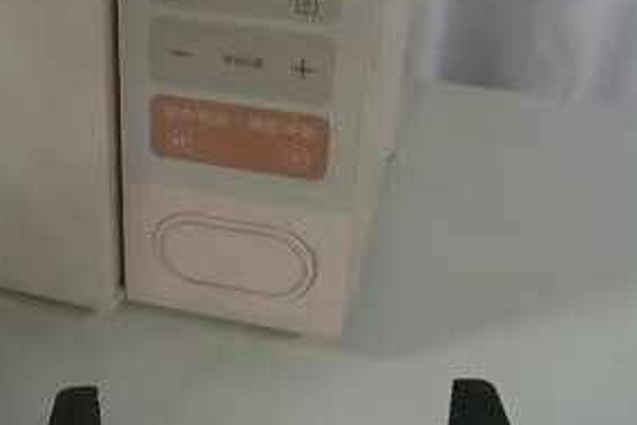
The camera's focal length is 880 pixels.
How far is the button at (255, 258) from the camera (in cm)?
30.8
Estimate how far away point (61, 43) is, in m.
0.29
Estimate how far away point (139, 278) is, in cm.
32.0
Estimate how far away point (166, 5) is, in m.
0.27
